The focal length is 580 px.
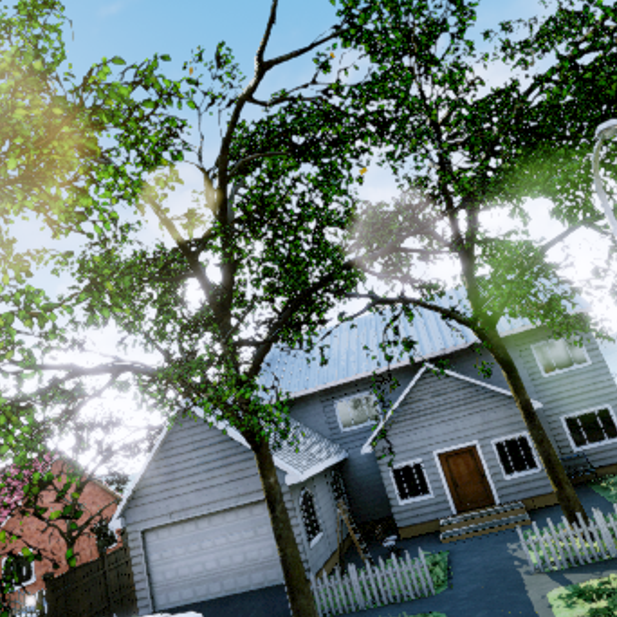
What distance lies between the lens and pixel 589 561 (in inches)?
627

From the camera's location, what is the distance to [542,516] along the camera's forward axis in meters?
21.3

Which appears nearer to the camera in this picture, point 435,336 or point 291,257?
point 291,257

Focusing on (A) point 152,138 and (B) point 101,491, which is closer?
(A) point 152,138

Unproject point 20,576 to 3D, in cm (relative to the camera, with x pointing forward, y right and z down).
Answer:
(2758, -1312, 1181)

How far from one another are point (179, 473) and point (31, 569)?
13.0 meters

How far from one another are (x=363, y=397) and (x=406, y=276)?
12.5m

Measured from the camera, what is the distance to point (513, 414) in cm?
2311

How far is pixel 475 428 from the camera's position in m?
23.4

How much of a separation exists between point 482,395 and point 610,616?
11.0m

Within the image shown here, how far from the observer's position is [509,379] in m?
18.7

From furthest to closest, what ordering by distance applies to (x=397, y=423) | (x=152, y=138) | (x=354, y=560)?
(x=397, y=423) > (x=354, y=560) > (x=152, y=138)

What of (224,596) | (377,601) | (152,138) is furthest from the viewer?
(224,596)

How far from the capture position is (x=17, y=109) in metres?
5.84

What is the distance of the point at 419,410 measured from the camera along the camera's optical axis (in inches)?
943

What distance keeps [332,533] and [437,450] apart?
4.99m

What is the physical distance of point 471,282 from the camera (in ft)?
62.4

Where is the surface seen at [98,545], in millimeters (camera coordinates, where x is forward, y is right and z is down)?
(33431, -11648, 12629)

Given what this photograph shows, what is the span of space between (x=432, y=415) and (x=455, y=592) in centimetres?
813

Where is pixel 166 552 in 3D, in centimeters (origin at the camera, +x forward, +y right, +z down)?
(2060, -483, 794)

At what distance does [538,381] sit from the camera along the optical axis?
2586 centimetres

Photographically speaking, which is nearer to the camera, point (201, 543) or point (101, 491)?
point (201, 543)

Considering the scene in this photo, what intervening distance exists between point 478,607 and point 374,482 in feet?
39.8
